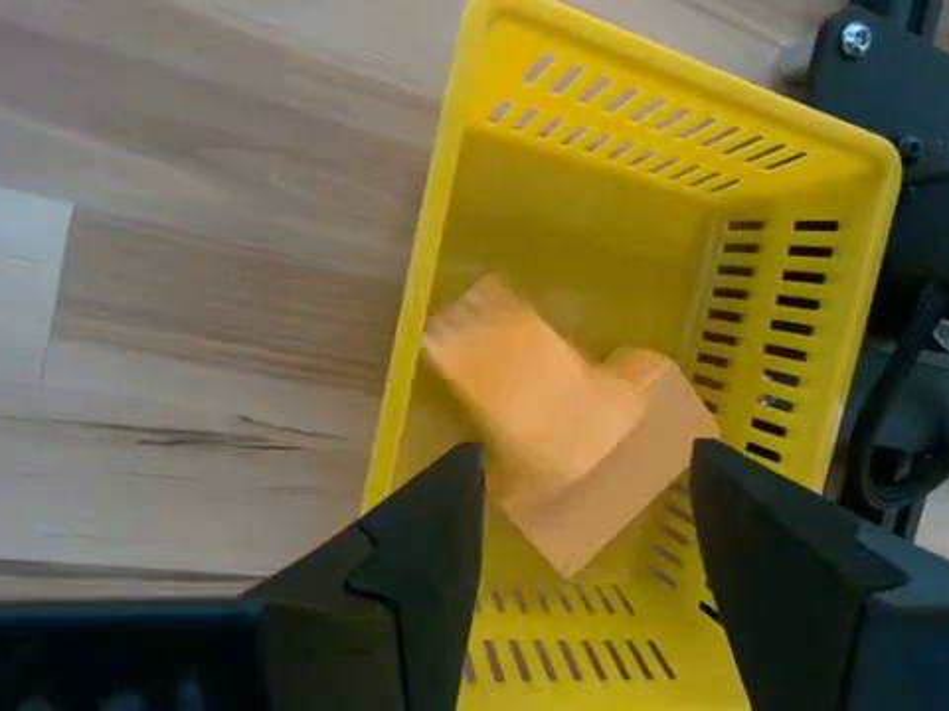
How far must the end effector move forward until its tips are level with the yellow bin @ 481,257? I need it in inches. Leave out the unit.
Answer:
3.4
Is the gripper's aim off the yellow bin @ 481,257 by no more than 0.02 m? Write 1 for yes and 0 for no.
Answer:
0
